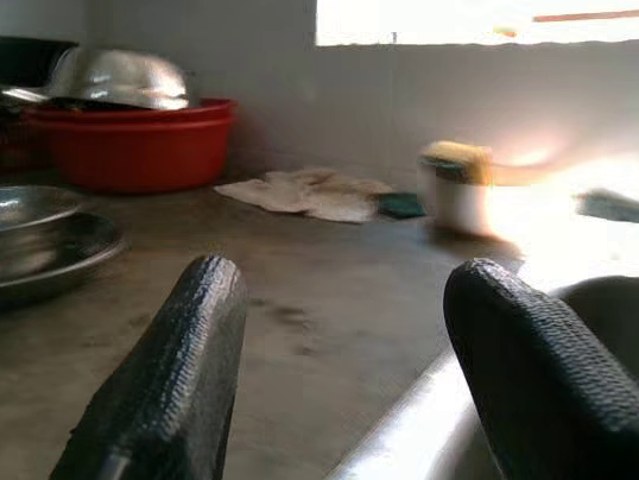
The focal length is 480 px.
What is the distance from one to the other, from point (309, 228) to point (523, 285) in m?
0.414

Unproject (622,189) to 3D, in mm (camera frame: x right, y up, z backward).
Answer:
(306, 51, -495)

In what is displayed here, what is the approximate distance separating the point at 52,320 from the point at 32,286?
2.5 cm

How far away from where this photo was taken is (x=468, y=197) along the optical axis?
1.527 feet

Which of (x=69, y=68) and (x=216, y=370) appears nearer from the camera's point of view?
(x=216, y=370)

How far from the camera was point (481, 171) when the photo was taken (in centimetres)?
45.5

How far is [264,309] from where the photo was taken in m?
0.326

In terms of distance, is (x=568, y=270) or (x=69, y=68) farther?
(x=69, y=68)

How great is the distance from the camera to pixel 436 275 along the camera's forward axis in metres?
0.393

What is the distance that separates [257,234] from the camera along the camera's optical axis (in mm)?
475

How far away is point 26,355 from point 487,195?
39.1 cm

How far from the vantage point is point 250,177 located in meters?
0.750

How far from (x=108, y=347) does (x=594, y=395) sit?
26.5cm

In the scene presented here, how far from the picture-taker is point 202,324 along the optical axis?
7.1cm

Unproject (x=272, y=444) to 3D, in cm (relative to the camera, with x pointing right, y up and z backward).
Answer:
(-2.0, -8.8, -20.7)

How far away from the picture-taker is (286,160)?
77.7 centimetres

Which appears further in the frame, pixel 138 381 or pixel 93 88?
pixel 93 88
